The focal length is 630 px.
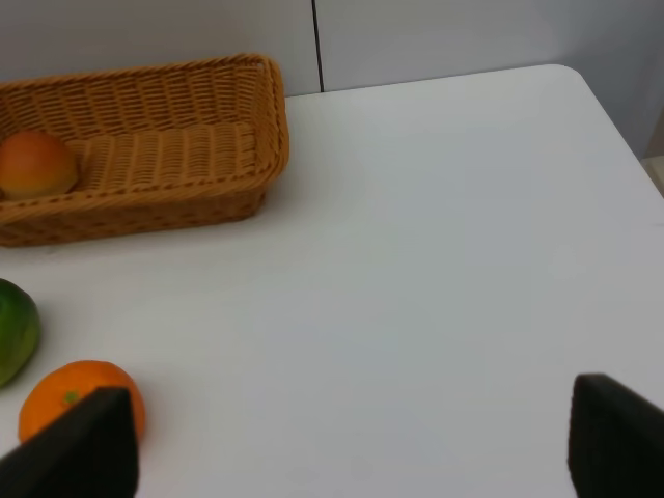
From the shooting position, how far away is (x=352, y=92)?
0.67 metres

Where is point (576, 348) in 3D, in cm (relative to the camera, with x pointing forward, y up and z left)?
(43.5, -6.7, -16.5)

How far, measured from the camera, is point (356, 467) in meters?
0.39

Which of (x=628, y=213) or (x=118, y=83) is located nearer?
(x=628, y=213)

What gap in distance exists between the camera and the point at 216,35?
24.31 inches

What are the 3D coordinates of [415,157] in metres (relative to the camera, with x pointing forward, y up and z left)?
(0.593, 0.088, -0.076)

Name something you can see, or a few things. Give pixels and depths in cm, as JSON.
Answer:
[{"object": "orange-tan basket", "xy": [157, 166], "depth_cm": 60.4}]

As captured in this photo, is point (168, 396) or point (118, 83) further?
point (118, 83)

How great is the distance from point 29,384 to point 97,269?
0.356ft

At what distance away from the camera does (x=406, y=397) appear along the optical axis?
0.42 meters

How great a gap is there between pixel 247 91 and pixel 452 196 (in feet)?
0.77

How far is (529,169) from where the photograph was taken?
56.9 cm

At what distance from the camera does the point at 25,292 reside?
505 mm

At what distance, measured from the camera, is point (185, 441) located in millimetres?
409

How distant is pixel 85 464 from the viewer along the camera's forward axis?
9.8cm

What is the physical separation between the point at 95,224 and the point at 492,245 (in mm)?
322

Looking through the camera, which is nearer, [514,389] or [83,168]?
[514,389]

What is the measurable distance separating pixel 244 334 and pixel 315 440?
0.10 metres
